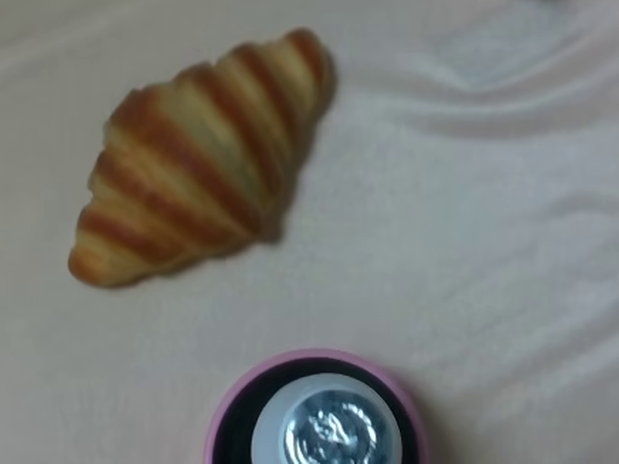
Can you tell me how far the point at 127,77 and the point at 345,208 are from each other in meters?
0.119

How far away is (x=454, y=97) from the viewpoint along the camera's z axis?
41.2 centimetres

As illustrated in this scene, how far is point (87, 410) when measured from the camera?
0.371 meters

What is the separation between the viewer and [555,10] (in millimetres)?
426

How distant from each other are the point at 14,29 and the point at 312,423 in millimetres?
268

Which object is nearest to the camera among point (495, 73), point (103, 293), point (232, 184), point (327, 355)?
point (327, 355)

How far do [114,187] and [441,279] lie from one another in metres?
0.149

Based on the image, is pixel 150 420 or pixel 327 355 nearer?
pixel 327 355

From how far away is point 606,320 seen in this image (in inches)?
15.23

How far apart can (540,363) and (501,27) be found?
0.162 m

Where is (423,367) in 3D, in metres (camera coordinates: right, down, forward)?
(0.050, 0.060, 0.379)

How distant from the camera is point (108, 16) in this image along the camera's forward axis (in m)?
0.418

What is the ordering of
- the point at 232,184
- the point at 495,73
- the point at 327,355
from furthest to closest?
the point at 495,73
the point at 232,184
the point at 327,355

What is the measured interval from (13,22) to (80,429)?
0.192 meters

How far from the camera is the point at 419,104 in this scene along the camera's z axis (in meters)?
0.410

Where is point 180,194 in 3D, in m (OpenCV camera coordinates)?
(-0.052, -0.015, 0.351)

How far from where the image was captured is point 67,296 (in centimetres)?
38.4

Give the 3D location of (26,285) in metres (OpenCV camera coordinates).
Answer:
(-0.125, 0.024, 0.385)

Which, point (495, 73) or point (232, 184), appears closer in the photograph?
point (232, 184)

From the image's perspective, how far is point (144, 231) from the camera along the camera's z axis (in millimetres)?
356

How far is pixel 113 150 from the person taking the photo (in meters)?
0.362

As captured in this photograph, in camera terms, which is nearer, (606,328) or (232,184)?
(232,184)

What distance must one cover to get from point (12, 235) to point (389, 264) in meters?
0.169
